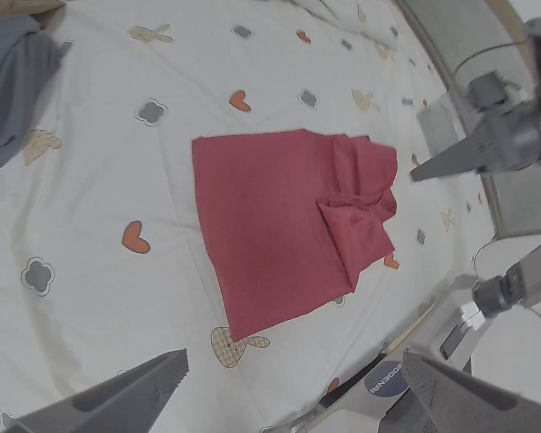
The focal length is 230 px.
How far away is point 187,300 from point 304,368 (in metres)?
0.212

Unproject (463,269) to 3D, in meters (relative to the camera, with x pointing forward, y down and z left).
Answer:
(0.541, 0.145, -0.583)

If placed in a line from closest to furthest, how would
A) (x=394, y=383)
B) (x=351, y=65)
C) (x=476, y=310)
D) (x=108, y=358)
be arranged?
(x=108, y=358), (x=394, y=383), (x=476, y=310), (x=351, y=65)

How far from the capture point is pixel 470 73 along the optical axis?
24.90 inches

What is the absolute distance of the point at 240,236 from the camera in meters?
0.294

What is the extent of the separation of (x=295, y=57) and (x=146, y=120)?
0.324 meters

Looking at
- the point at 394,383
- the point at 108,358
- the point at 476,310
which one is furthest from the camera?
the point at 476,310

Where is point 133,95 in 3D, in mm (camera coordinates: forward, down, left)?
(305, -185, 208)

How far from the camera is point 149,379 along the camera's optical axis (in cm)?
6.4

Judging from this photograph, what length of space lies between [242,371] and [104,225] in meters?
0.272

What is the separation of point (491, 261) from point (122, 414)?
0.957 m

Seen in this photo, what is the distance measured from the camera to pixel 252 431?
26.5 cm

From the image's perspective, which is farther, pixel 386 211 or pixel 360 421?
pixel 386 211

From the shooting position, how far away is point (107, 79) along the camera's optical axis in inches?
11.48

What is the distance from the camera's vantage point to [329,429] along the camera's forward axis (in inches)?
9.48

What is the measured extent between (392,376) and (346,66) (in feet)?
2.142

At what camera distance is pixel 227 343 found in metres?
0.287

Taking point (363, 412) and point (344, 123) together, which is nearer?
point (363, 412)

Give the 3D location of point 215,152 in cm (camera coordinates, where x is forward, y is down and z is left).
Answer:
(28.0, -7.9, 6.8)

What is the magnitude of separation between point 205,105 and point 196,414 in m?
0.457

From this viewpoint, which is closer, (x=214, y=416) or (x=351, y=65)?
(x=214, y=416)

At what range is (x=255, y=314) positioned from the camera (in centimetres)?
26.3

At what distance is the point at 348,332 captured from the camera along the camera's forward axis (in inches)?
14.04
